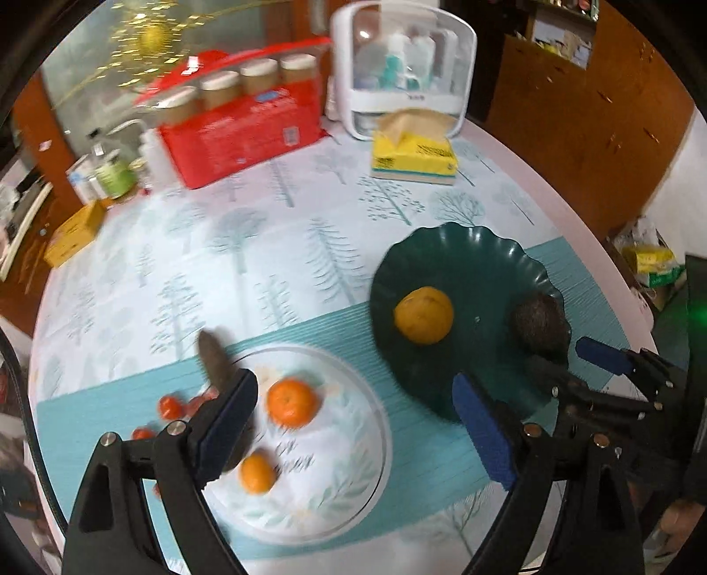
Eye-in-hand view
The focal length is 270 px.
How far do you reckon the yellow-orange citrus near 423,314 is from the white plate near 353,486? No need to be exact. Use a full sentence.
The Euclidean distance from the yellow-orange citrus near 423,314 to the white plate near 353,486 measures 17cm.

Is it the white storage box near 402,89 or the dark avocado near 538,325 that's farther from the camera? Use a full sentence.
As for the white storage box near 402,89 and the dark avocado near 538,325, the farther away is the white storage box.

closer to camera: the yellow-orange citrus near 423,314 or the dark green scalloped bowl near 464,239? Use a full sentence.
Between the dark green scalloped bowl near 464,239 and the yellow-orange citrus near 423,314, the nearer to the camera turns out to be the yellow-orange citrus.

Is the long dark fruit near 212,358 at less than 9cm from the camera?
No.

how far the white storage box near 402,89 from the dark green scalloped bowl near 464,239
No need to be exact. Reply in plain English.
Straight-line distance, the white storage box near 402,89 to the dark green scalloped bowl near 464,239: 31cm.

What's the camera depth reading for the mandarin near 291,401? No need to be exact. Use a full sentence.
From where the picture was taken, the mandarin near 291,401 is about 21cm away.

